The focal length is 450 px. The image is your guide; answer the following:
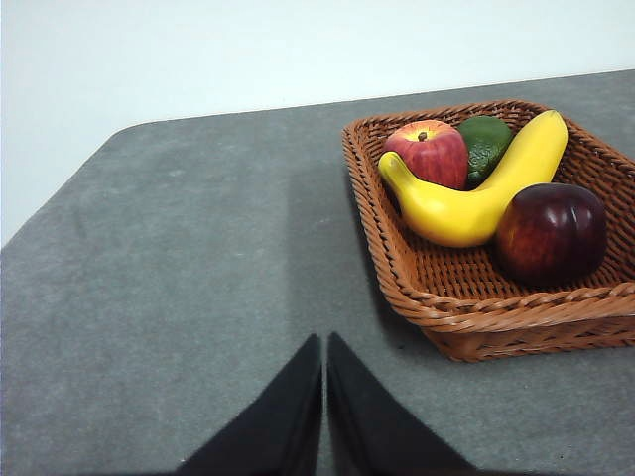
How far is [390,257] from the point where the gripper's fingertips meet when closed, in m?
0.130

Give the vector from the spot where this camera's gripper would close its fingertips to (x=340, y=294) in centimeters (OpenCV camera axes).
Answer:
(1.0, 1.0, 19.4)

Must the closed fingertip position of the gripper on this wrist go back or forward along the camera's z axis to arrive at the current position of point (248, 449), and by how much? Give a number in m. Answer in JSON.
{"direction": "back", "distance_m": 0.051}

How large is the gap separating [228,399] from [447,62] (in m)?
0.612

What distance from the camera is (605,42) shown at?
687mm

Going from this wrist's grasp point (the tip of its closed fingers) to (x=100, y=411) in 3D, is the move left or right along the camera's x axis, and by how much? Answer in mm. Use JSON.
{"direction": "left", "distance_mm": 126}

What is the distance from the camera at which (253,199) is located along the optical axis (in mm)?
451

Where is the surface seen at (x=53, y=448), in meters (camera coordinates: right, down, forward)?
(-0.142, 0.110, 0.235)

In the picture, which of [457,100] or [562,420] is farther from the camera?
[457,100]

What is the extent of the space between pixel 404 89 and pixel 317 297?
1.618ft

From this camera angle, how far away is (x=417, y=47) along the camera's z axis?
2.200 ft

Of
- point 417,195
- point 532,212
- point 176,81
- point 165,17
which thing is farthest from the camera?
point 176,81

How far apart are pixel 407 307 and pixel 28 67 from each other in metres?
0.687

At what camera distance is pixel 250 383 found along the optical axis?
25.9cm

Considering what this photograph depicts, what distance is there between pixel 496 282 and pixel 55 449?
0.275 meters

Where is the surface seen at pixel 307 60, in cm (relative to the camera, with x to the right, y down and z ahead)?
(-2.7, -26.3, 66.9)

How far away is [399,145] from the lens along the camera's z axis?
0.348 meters

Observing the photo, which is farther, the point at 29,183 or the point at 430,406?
the point at 29,183

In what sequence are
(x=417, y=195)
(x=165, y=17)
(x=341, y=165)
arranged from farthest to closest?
(x=165, y=17) > (x=341, y=165) > (x=417, y=195)

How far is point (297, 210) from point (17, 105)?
0.521 m

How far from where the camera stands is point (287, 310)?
309mm

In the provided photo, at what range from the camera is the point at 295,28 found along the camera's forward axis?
643 millimetres

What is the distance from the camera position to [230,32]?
0.639 m

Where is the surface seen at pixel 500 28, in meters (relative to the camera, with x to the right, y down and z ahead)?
(0.257, -0.309, 0.665)

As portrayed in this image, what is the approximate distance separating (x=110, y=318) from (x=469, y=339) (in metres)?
0.241

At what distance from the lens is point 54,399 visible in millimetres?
263

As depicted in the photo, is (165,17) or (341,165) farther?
(165,17)
